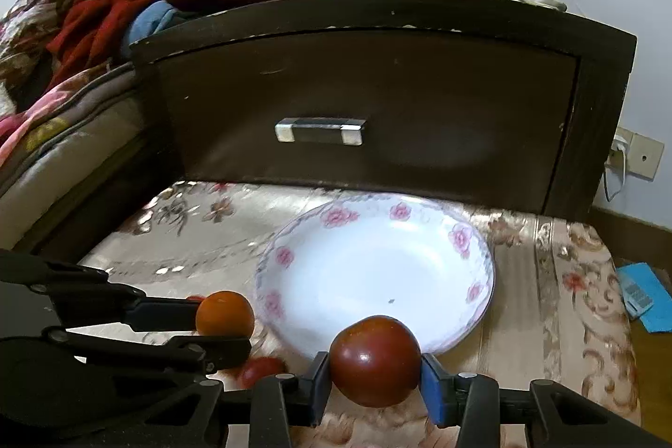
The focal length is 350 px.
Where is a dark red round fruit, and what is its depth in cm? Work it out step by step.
Location: (376, 359)
Endpoints: (329, 361), (420, 361)
Apparent size = 420 - 329 = 91 px
Physical size ~ 3.4 cm
Depth = focal length * physical size / apparent size = 350 * 3.4 / 91 = 13.1 cm
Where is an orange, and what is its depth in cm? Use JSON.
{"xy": [225, 313], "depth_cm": 17.0}
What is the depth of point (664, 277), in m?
0.641
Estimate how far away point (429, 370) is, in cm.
11.5
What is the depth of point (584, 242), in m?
0.296
